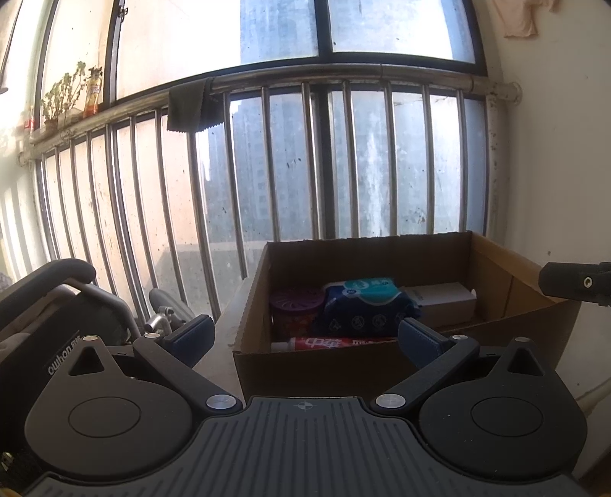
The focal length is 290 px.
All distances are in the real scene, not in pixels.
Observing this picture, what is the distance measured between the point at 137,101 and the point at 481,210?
116.9 centimetres

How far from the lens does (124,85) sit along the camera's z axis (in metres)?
0.791

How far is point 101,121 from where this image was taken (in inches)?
28.65

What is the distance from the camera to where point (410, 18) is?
0.661m

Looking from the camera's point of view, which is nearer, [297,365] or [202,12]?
[297,365]

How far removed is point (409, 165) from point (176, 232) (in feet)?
2.496

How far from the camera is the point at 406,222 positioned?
0.821 m

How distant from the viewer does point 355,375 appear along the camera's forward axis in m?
0.153

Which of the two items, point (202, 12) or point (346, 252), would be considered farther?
point (202, 12)

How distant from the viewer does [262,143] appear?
0.773m

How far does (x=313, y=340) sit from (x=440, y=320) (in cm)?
15.9

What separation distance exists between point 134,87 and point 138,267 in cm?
68.6

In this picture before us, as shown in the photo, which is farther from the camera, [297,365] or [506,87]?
[506,87]

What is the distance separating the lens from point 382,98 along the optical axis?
0.717 meters

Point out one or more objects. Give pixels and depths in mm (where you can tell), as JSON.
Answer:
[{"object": "steel railing", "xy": [311, 160], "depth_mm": 757}, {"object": "dark cloth", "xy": [192, 104], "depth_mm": 687}, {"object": "open cardboard box", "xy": [496, 275], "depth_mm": 291}, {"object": "blue tissue pack", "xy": [366, 306], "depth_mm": 300}, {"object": "red toothpaste tube", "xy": [328, 343]}, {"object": "white carton", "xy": [445, 300], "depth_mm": 319}]

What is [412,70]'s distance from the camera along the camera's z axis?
642mm

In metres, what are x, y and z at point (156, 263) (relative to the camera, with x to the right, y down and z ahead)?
(-0.541, 0.060, 0.911)

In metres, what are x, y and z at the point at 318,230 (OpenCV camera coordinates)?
(0.027, -0.048, 0.824)
